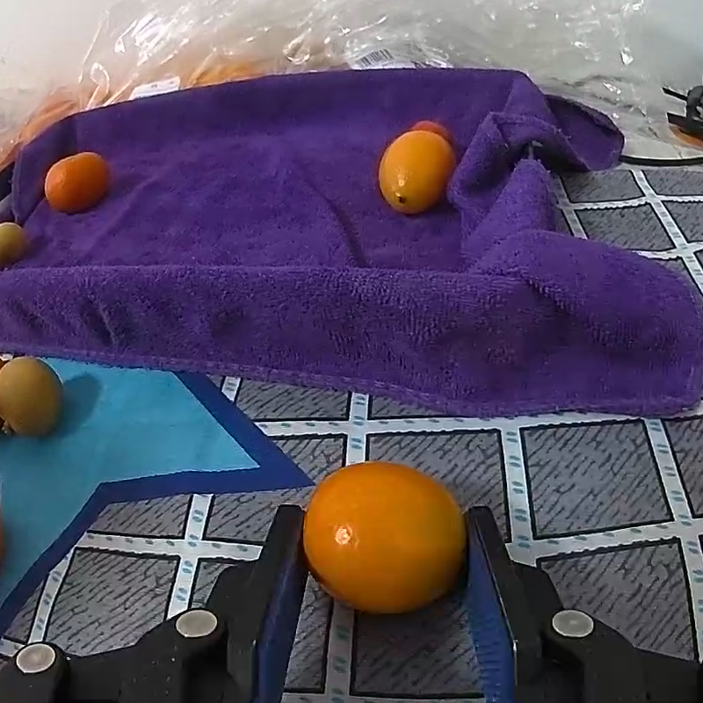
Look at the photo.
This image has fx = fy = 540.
Question: Ignore everything else; how wide is the orange located at (385, 532) (centimetres)?
Answer: Approximately 3.2 centimeters

Question: Which sits closer to the camera, the orange located at (385, 532) or the towel located at (243, 243), in this frame?
Answer: The orange

